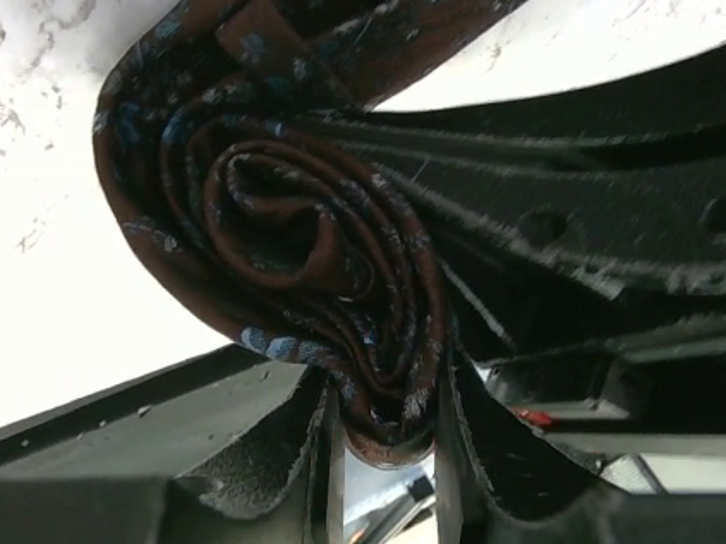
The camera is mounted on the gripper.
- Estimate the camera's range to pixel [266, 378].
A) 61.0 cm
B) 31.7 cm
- B
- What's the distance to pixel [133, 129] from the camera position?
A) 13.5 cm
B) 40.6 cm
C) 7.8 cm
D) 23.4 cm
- A
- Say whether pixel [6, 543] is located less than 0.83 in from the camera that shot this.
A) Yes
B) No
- B
